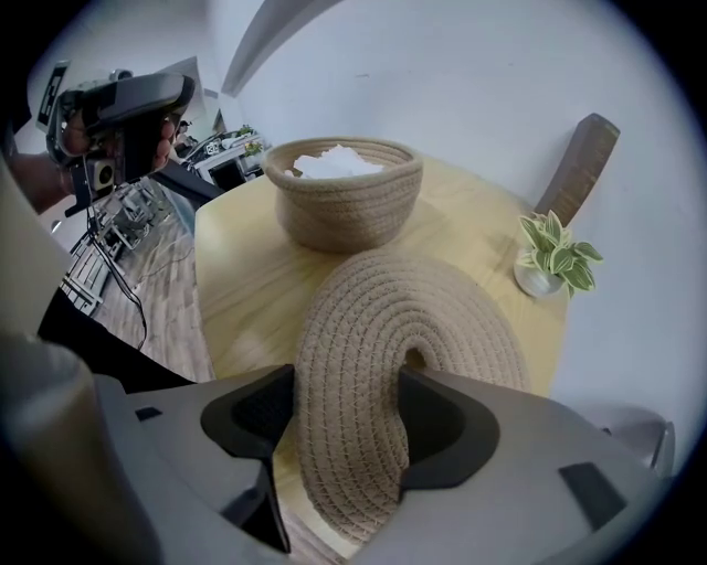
farther target (the surface at (391, 327), the surface at (232, 225)) - the surface at (232, 225)
the surface at (341, 333) depth estimate - 10.0 centimeters
depth reading for the surface at (372, 320) - 10.2 centimeters
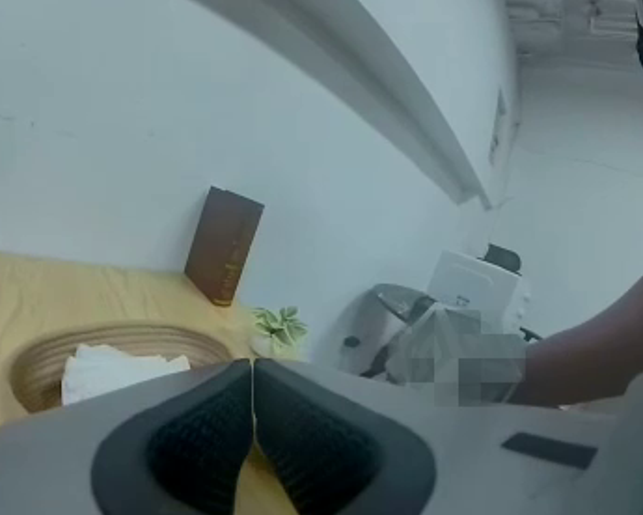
farther target (the surface at (110, 174), the surface at (13, 316)) - the surface at (110, 174)
the surface at (101, 208) depth estimate - 42.2 centimeters
depth reading for the surface at (177, 66) - 43.0 centimeters
